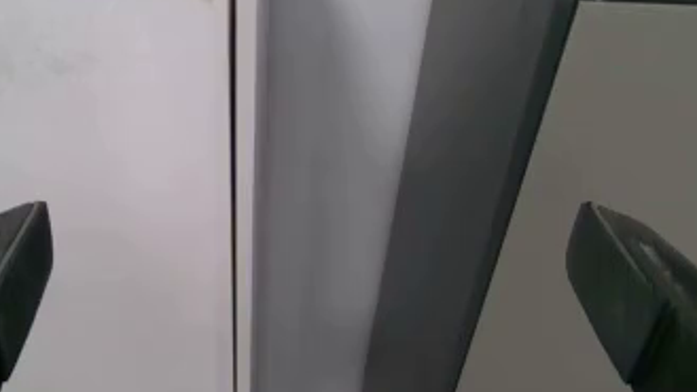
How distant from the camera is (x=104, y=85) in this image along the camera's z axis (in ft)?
1.417

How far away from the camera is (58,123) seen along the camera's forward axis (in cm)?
44.6

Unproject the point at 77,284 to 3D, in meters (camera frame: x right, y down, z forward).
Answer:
(-0.222, 0.072, 0.542)

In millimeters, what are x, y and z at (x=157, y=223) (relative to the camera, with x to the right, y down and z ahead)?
(-142, 20, 504)

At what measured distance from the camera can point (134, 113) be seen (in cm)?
44.5

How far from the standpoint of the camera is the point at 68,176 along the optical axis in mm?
473

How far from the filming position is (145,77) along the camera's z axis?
0.431m

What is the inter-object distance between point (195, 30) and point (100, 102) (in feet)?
0.269

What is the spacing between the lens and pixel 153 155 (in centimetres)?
46.6

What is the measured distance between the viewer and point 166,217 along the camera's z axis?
50.0cm

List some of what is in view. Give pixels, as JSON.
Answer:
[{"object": "dark cabinet", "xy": [484, 198]}]

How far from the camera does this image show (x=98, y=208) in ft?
1.615
